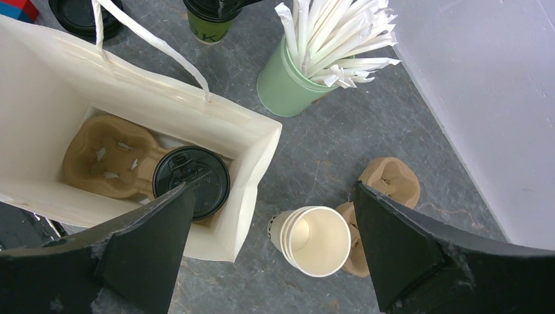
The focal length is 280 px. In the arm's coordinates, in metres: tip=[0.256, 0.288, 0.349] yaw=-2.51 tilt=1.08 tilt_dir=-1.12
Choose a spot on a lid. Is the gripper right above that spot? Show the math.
Lid: at (191, 165)
Spot straight below the gripper: (239, 194)
Gap right in the picture ≈ -0.035 m
Gap up in the picture ≈ 0.038 m
Picture right, in the arm's axes = (cos(yaw), sin(yaw)) = (cos(-2.51), sin(-2.51)) = (-0.807, -0.590)
Picture up, in the arm's axes = (-sin(yaw), cos(yaw)) = (0.590, -0.807)
Move = gap right × picture right + gap up × picture up = -0.035 × (-0.807, -0.590) + 0.038 × (0.590, -0.807) = (0.051, -0.010) m
Target = tip + move = (0.256, 0.288) + (0.051, -0.010) = (0.307, 0.278) m
Distance to move = √(0.051² + (-0.010)²) = 0.052 m
Lined up (within 0.02 m)? 0.052 ≥ 0.02, so no
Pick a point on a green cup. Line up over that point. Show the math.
Green cup: at (288, 91)
Spot straight below the gripper: (239, 194)
Gap right in the picture ≈ 0.101 m
Gap up in the picture ≈ 0.159 m
Picture right, in the arm's axes = (cos(yaw), sin(yaw)) = (cos(-2.51), sin(-2.51)) = (-0.807, -0.590)
Picture up, in the arm's axes = (-sin(yaw), cos(yaw)) = (0.590, -0.807)
Move = gap right × picture right + gap up × picture up = 0.101 × (-0.807, -0.590) + 0.159 × (0.590, -0.807) = (0.012, -0.188) m
Target = tip + move = (0.256, 0.288) + (0.012, -0.188) = (0.268, 0.100) m
Distance to move = √(0.012² + (-0.188)²) = 0.188 m
Lined up before the move (within 0.02 m)? 0.188 ≥ 0.02, so no
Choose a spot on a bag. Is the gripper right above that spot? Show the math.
Bag: at (68, 83)
Spot straight below the gripper: (239, 194)
Gap right in the picture ≈ -0.166 m
Gap up in the picture ≈ 0.119 m
Picture right, in the arm's axes = (cos(yaw), sin(yaw)) = (cos(-2.51), sin(-2.51)) = (-0.807, -0.590)
Picture up, in the arm's axes = (-sin(yaw), cos(yaw)) = (0.590, -0.807)
Move = gap right × picture right + gap up × picture up = -0.166 × (-0.807, -0.590) + 0.119 × (0.590, -0.807) = (0.204, 0.002) m
Target = tip + move = (0.256, 0.288) + (0.204, 0.002) = (0.460, 0.290) m
Distance to move = √(0.204² + 0.002²) = 0.204 m
Lined up (within 0.02 m)? 0.204 ≥ 0.02, so no
